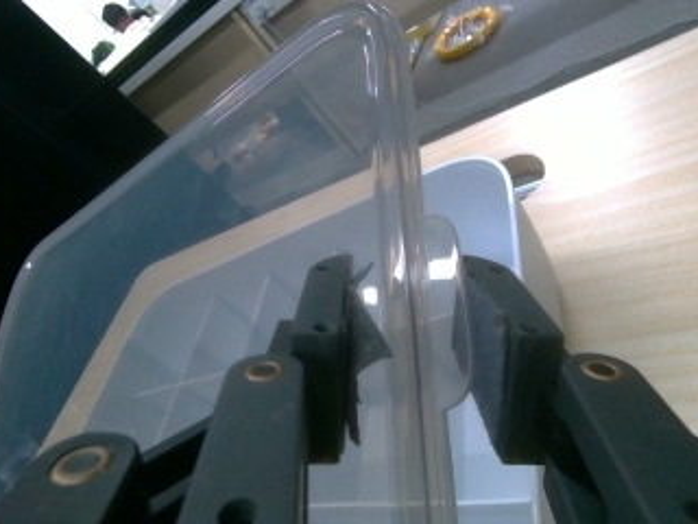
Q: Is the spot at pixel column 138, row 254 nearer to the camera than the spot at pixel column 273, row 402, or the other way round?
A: The spot at pixel column 273, row 402.
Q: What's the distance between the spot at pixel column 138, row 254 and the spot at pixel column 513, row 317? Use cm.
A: 23.3 centimeters.
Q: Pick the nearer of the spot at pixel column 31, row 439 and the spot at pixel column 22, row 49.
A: The spot at pixel column 31, row 439.
